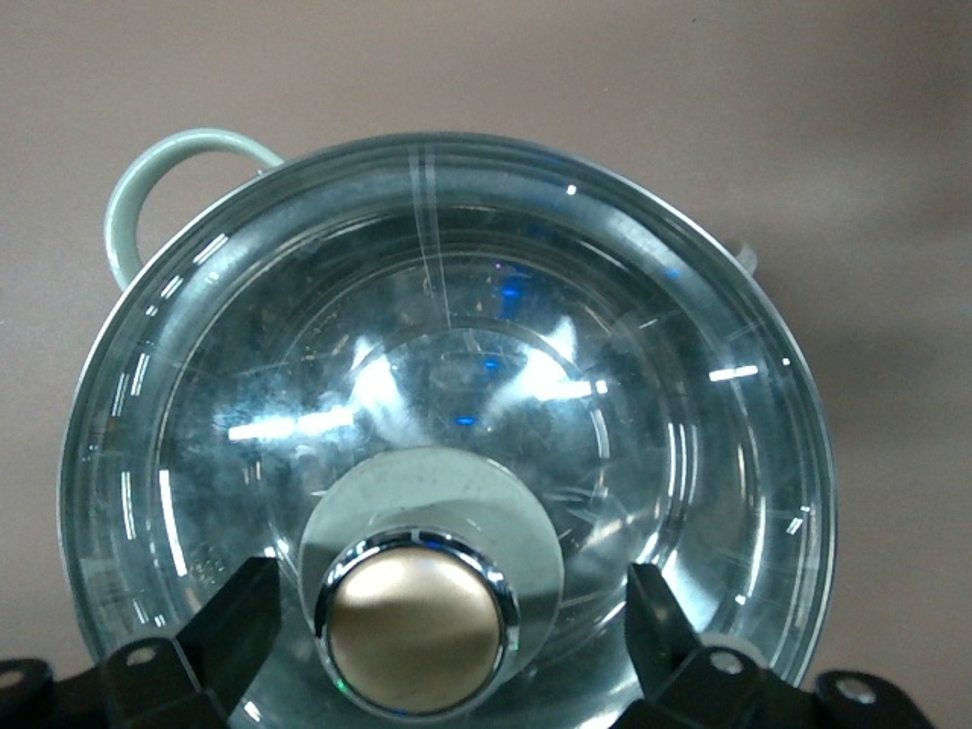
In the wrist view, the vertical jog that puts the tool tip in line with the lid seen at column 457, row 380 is 56 mm up.
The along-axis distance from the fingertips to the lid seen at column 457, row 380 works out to 43 mm.
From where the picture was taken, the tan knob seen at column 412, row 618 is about 125 mm away.
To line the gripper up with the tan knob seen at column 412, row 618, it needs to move 6 mm left.
